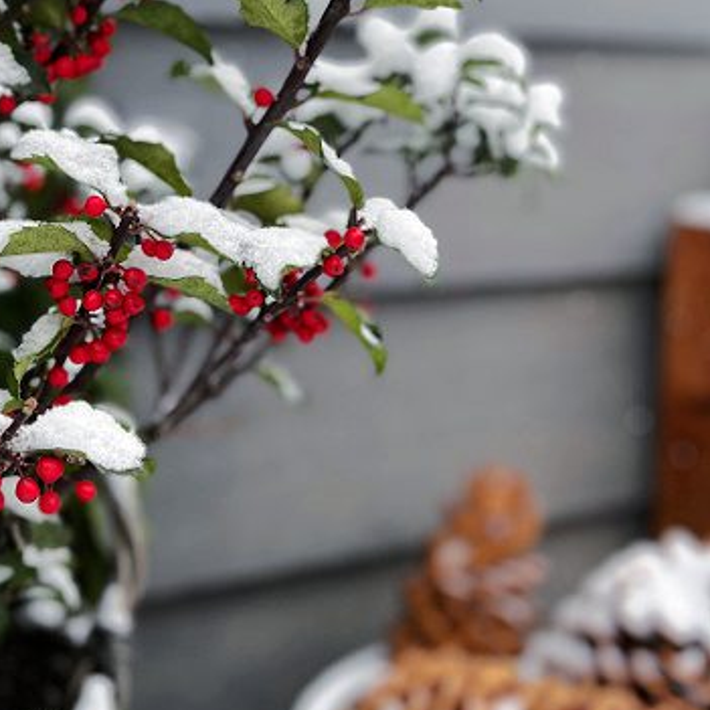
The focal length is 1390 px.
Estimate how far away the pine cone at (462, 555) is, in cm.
109.1
